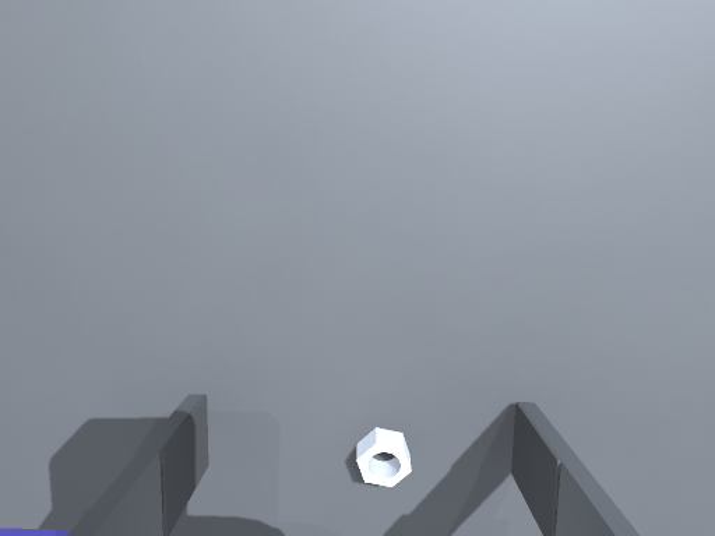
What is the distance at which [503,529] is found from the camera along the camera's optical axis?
15.3 centimetres

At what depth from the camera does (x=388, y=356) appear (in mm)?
134

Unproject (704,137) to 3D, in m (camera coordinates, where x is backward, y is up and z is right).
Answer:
(-0.113, 0.028, 0.075)

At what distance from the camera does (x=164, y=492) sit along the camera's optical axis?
0.108m

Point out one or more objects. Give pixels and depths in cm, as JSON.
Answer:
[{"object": "nut", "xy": [383, 468], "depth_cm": 14.3}]

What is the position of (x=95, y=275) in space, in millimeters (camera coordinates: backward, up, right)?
(-128, -2, -64)

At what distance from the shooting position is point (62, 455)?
0.148 meters

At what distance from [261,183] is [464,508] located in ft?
0.352

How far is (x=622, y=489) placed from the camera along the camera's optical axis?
0.482ft

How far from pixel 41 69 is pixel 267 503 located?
0.124m

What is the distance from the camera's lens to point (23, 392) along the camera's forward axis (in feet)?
0.462

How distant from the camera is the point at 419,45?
10.8cm

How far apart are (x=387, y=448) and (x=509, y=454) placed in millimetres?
35

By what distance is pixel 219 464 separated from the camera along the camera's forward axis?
0.147 metres
